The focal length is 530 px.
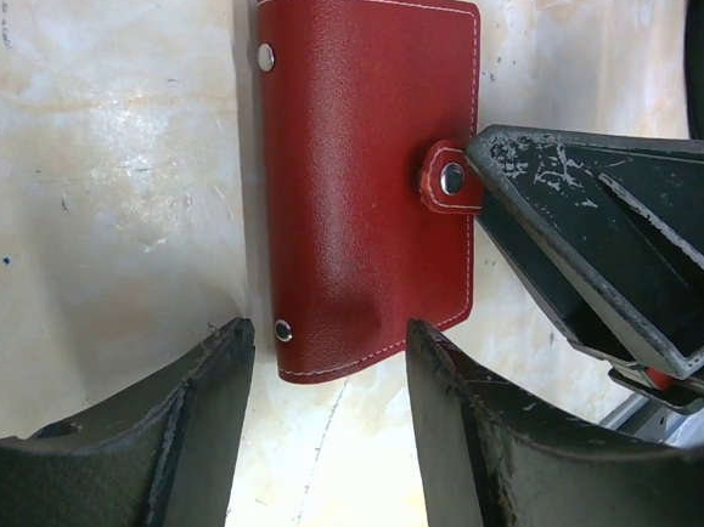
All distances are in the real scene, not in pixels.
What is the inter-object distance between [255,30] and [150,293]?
0.243ft

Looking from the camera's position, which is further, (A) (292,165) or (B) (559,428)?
(A) (292,165)

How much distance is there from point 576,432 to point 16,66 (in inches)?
4.82

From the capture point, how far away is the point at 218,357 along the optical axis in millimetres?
112

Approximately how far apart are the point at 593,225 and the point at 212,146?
0.346 feet

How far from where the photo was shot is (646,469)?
0.142 ft

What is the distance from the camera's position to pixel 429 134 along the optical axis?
0.161 meters

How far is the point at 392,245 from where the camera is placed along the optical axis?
0.520 ft

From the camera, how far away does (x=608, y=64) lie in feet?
0.857

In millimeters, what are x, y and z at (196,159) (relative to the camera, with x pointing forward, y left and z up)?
(133, 40, 27)

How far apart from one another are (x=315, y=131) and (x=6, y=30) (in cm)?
7.1

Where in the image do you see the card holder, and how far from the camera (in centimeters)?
[364, 166], 14.6 centimeters

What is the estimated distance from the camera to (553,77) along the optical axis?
23.2cm

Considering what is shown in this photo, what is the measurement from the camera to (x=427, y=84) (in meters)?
0.157

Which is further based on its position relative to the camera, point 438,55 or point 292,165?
point 438,55

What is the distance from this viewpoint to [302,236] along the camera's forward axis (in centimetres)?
14.2

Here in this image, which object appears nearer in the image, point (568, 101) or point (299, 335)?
point (299, 335)

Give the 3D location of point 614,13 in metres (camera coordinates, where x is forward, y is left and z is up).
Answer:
(0.256, -0.125, 0.119)

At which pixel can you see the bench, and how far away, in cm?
(41, 154), 11.0 cm
